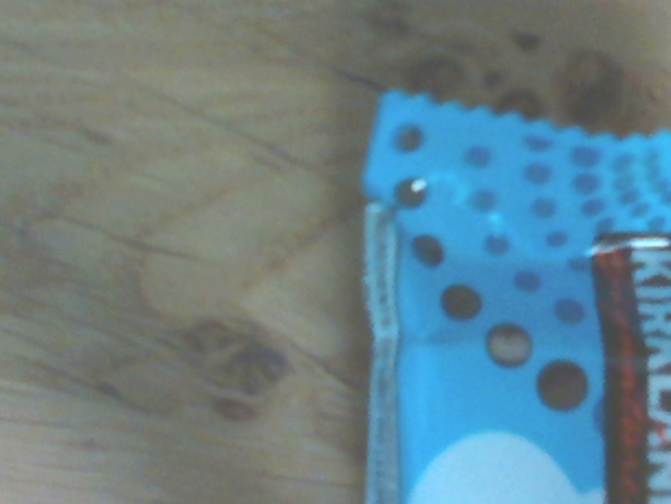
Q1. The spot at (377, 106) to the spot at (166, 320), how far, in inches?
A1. around 1.3in

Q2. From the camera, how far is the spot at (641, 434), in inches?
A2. around 5.3in

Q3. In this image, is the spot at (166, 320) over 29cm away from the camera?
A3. nope

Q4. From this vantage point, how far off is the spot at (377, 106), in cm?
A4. around 15.1cm

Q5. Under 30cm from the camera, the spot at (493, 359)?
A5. yep

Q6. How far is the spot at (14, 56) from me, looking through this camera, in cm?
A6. around 14.6cm

